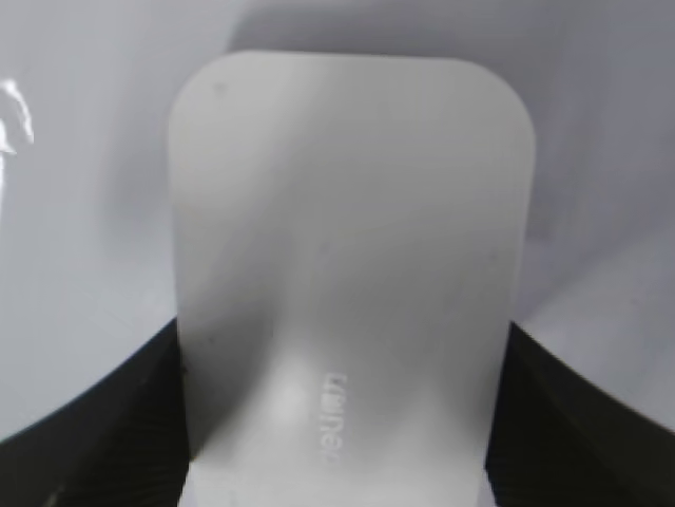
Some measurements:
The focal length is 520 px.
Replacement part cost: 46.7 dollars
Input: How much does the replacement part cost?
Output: The replacement part costs 46.7 dollars.
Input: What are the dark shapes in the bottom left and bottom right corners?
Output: The gripper's fingers
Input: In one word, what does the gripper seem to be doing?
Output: Grasping
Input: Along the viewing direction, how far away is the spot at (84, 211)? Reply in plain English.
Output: Along the camera's viewing axis, the spot at (84, 211) is 139 millimetres out.
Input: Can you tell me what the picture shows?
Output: A blurry close-up shows a light grey, rounded rectangular object between two dark gripper fingers, above a greyish surface.
